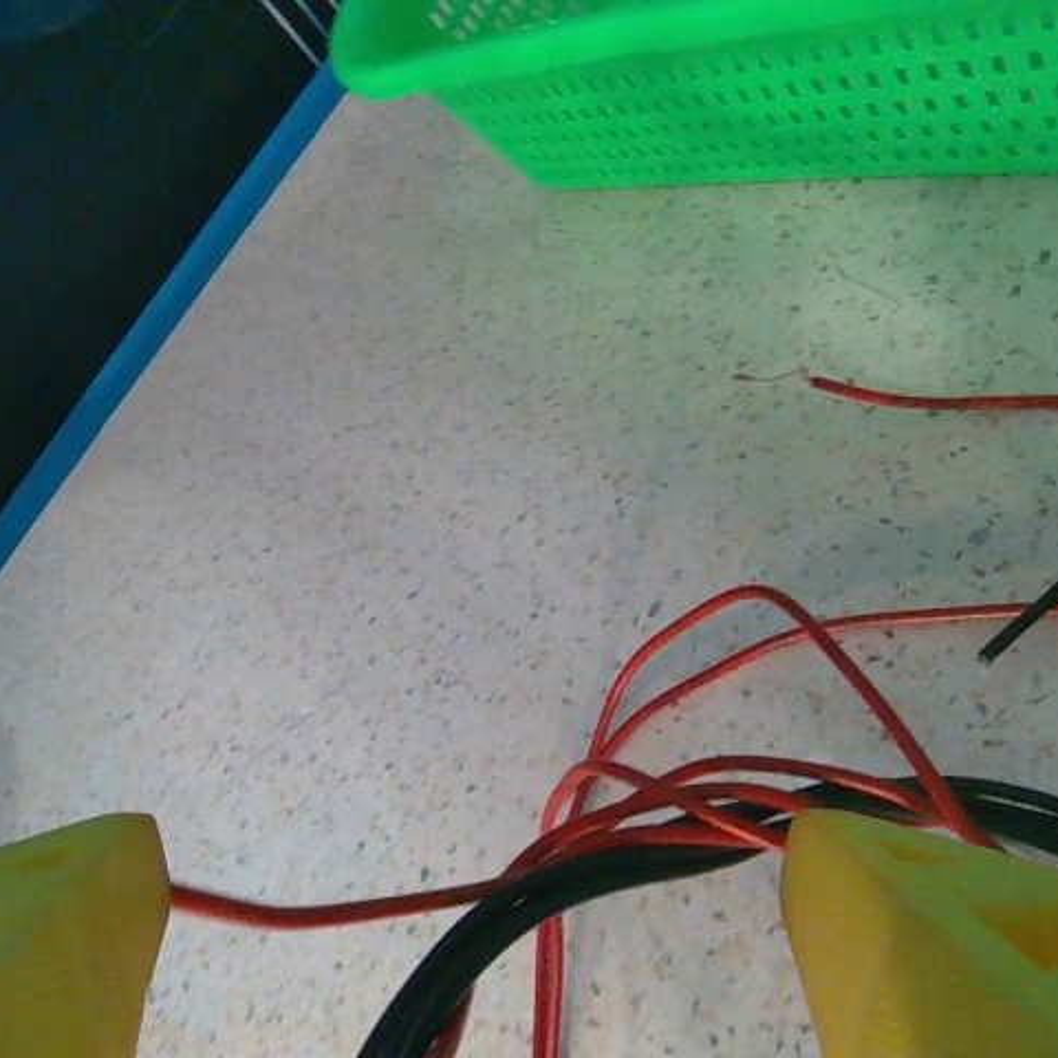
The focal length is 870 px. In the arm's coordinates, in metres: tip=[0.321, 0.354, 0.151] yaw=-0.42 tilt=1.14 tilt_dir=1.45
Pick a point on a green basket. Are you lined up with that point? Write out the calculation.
Green basket: at (600, 93)
Spot straight below the gripper: (816, 984)
Error right in the image: about 0.009 m (measured parallel to the ground, though from here the point appears left of the landing spot)
Error up in the image: about 0.242 m
Image right, in the arm's axes = (cos(yaw), sin(yaw)) = (cos(-0.42), sin(-0.42)) = (0.913, -0.408)
Image up, in the arm's axes = (-sin(yaw), cos(yaw)) = (0.408, 0.913)
Move = error right * image right + error up * image up = 0.009 * (0.913, -0.408) + 0.242 * (0.408, 0.913) = (0.107, 0.217) m
Goal = tip + move = (0.321, 0.354) + (0.107, 0.217) = (0.428, 0.571) m
Distance to move = sqrt(0.107^2 + 0.217^2) = 0.242 m
Lined up (within 0.02 m)? 0.242 >= 0.02, so no
